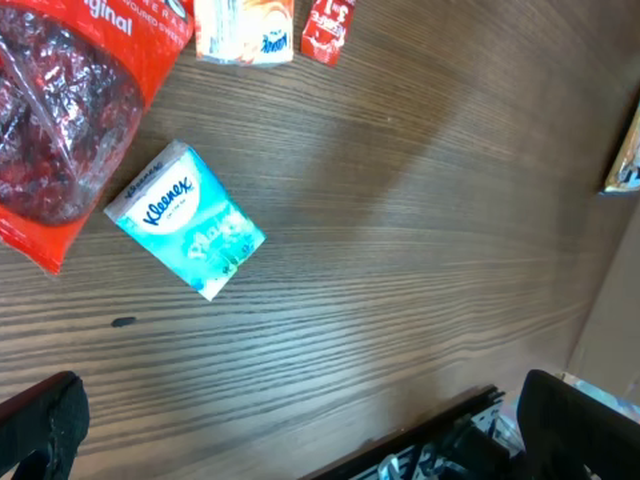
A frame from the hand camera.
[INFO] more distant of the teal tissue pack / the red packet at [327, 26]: the red packet
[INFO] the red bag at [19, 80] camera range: 13.7 centimeters
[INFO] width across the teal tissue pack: 4.9 centimeters
